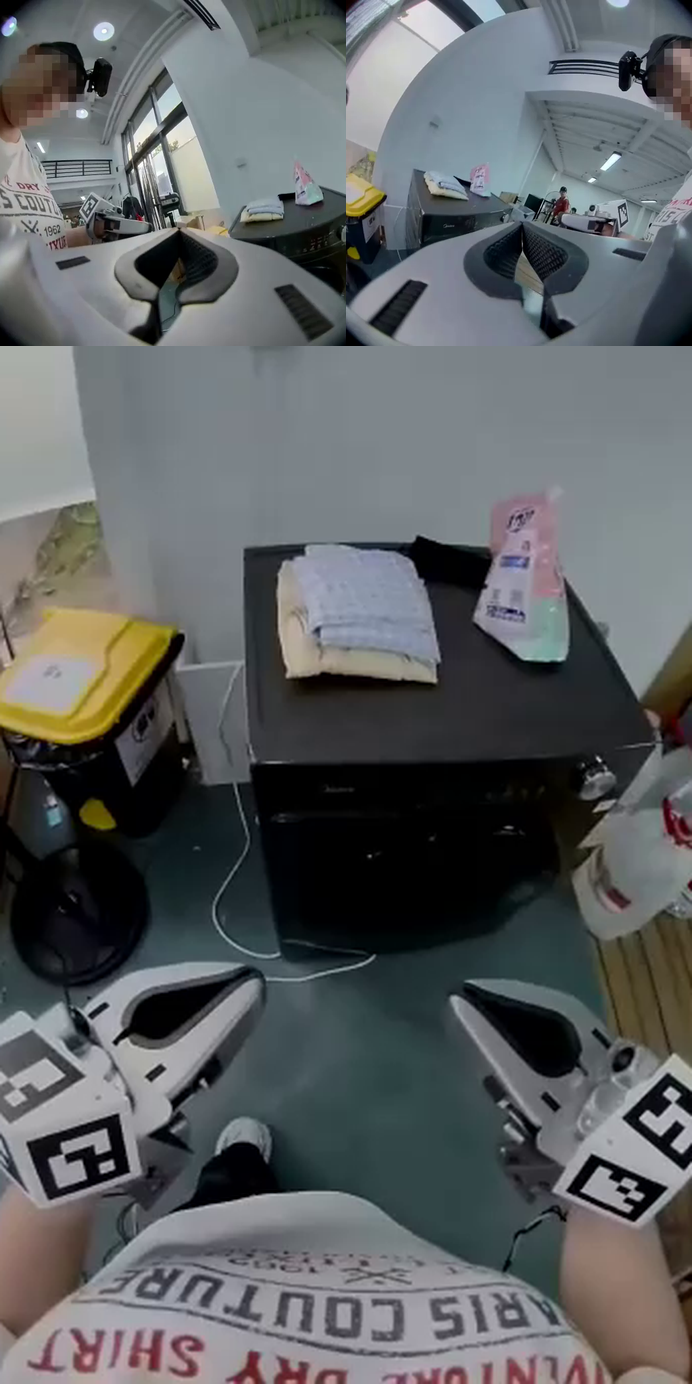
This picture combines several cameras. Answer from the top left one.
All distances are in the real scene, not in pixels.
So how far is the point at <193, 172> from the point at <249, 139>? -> 3.4 ft
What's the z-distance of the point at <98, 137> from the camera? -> 13.1 ft
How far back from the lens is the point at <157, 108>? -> 7.9 ft
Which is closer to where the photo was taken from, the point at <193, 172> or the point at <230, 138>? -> the point at <230, 138>
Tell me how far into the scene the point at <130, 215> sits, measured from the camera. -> 8.6 ft
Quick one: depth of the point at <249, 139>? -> 2.7 ft
